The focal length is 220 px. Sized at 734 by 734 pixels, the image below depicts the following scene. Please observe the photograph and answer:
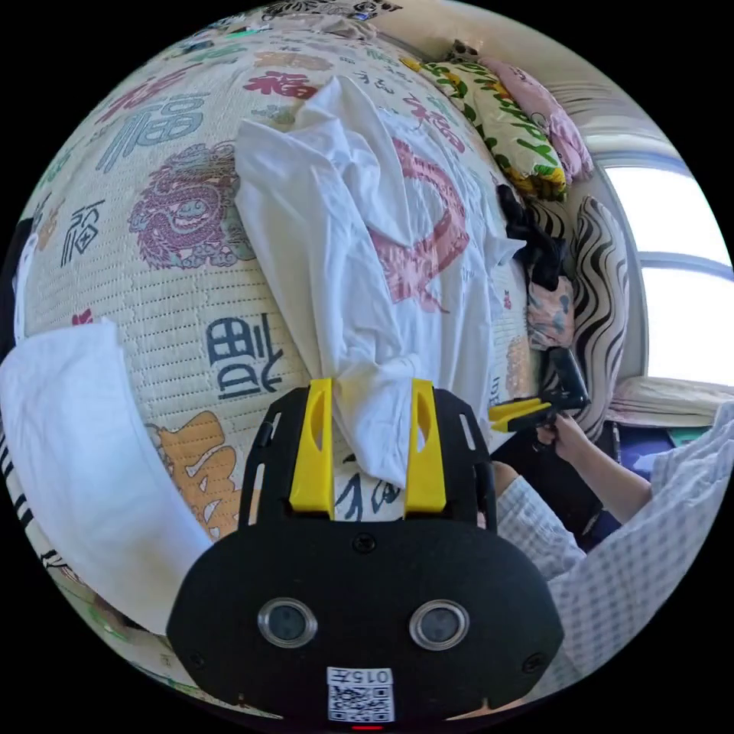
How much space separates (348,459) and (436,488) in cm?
23.3

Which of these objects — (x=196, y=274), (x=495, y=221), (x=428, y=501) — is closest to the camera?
(x=428, y=501)

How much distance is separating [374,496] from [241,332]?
30.1cm

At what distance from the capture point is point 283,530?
4.8 cm

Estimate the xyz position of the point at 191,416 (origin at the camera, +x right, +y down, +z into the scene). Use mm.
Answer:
(-183, 41, 173)

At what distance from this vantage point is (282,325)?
0.219 metres

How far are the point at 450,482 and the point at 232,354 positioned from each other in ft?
0.717

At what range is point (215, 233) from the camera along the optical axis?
0.534 feet

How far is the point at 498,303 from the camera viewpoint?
47.5 centimetres

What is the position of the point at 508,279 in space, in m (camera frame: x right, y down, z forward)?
(0.418, -0.290, 0.534)

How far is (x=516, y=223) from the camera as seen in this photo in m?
0.541

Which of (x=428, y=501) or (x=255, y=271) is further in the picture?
(x=255, y=271)

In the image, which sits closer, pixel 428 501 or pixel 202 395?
pixel 428 501

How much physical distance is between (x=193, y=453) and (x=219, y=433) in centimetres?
4.0

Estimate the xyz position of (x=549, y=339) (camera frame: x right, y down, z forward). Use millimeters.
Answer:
(683, -139, 646)

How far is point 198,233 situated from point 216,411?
7.54 inches

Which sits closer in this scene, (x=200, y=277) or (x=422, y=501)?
(x=422, y=501)

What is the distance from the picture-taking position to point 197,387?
0.576ft

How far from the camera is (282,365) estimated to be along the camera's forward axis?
0.735ft

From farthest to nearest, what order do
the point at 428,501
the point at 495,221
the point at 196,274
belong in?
the point at 495,221 → the point at 196,274 → the point at 428,501

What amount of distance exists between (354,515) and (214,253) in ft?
1.295

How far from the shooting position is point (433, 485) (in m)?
0.066

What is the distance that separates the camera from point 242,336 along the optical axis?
0.647ft
